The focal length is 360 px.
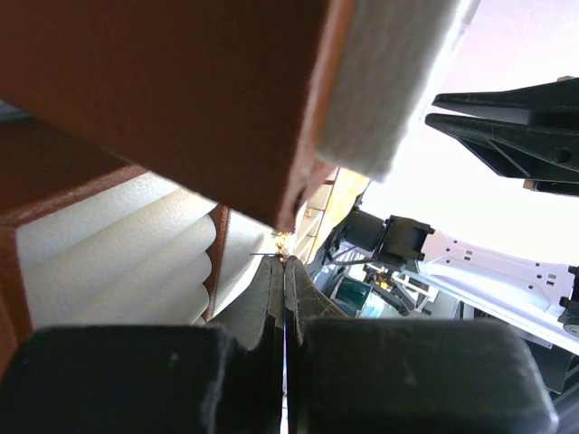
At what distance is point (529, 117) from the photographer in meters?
0.223

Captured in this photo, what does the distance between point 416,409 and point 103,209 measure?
0.059m

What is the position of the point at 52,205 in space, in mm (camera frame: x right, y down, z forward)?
(-36, -2, 53)

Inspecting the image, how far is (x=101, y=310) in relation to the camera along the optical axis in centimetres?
7.6

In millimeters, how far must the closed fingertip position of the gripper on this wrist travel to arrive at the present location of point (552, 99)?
187

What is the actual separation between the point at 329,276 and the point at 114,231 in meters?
0.768

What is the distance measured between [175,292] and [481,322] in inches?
3.40

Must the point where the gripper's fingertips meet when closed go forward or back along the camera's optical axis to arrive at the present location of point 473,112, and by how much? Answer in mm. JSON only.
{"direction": "forward", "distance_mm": 90}

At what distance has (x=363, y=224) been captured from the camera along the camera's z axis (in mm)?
613

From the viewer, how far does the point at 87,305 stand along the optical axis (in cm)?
7.1

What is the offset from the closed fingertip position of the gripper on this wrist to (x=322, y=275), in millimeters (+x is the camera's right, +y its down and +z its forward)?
(67, 93, 554)

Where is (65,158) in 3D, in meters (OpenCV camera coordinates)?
(-0.039, -0.010, 0.061)

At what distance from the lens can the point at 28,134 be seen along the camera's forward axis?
0.062 m

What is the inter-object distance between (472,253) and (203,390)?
1.886ft

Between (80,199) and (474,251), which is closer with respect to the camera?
(80,199)

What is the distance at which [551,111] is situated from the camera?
20.6 cm

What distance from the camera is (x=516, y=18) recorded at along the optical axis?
0.628 metres

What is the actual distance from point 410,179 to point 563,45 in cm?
37.4

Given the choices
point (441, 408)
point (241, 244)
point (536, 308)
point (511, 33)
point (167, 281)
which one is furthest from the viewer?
point (511, 33)

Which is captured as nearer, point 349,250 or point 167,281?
point 167,281

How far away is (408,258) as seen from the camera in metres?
0.566

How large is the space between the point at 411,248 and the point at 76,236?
560 millimetres

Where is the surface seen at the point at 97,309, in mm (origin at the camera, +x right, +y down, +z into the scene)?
(-41, 19, 74)

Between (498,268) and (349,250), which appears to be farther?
(349,250)

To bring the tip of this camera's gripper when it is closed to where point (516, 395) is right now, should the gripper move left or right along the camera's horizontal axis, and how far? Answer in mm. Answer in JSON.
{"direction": "right", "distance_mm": 23}

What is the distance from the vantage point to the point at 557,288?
469 mm

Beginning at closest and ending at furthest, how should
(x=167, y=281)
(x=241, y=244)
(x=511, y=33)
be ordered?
(x=167, y=281), (x=241, y=244), (x=511, y=33)
